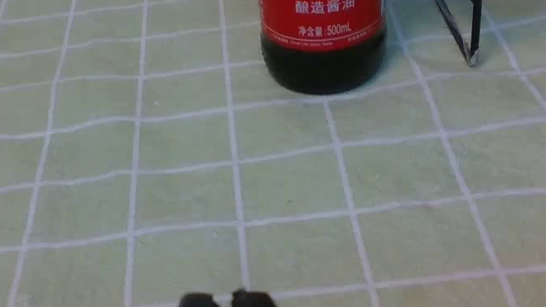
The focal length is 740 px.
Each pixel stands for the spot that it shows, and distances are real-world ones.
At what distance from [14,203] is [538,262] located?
0.225 m

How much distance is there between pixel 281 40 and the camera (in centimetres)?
36.6

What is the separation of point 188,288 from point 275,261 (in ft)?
0.121

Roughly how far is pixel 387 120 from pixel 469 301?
10.8 cm

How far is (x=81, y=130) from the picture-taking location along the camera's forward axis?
372mm

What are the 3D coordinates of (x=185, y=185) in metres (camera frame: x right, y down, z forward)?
(-0.040, 0.015, 0.338)

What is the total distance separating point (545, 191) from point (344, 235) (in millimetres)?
86

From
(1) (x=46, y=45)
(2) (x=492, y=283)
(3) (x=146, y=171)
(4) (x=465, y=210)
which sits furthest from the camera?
(1) (x=46, y=45)

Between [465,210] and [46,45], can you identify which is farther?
[46,45]

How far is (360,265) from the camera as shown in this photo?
0.297 meters

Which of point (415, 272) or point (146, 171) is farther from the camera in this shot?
point (146, 171)

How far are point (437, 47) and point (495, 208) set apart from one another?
118 mm

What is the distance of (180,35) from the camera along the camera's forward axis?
0.431 m

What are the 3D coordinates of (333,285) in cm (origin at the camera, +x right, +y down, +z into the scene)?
(2.3, 5.1, 29.0)

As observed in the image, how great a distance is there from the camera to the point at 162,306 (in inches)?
11.31

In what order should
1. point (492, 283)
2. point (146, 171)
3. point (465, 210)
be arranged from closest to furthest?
point (492, 283) < point (465, 210) < point (146, 171)

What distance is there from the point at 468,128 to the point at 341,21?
7.7 centimetres

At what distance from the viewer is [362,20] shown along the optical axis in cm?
35.6

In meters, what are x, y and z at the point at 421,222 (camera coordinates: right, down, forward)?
(0.061, 0.029, 0.312)

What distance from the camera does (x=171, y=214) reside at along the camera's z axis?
32.4cm

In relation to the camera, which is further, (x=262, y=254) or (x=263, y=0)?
(x=263, y=0)

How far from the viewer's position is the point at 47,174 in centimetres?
34.9

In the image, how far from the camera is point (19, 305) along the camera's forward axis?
292 mm
